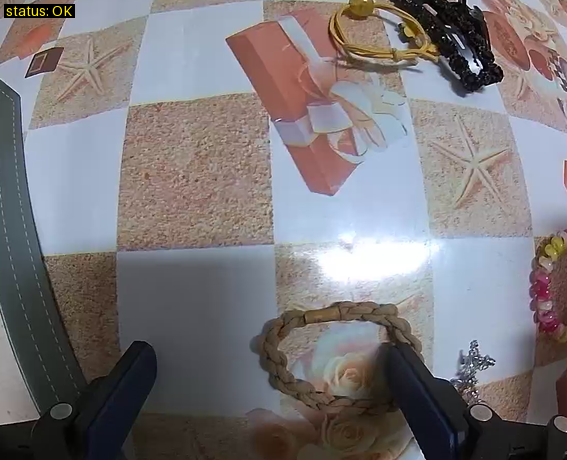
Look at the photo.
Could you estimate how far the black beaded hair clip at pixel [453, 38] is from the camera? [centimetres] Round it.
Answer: 13 centimetres
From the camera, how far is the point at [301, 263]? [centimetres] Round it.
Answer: 12 centimetres
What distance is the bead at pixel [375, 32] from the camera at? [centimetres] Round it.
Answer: 14 centimetres
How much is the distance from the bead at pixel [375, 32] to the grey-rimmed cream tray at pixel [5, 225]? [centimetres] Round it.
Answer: 19 centimetres
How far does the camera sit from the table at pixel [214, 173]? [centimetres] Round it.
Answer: 12 centimetres
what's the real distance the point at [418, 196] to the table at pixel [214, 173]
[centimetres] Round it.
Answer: 8 centimetres
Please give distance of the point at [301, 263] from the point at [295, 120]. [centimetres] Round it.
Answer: 6 centimetres
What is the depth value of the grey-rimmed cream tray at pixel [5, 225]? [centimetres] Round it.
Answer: 9 centimetres
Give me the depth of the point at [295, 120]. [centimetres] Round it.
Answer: 13 centimetres
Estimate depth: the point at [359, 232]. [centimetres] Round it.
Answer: 12 centimetres
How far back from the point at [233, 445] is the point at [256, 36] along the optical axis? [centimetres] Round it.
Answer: 3 centimetres
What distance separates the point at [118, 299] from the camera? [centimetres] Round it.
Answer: 11 centimetres
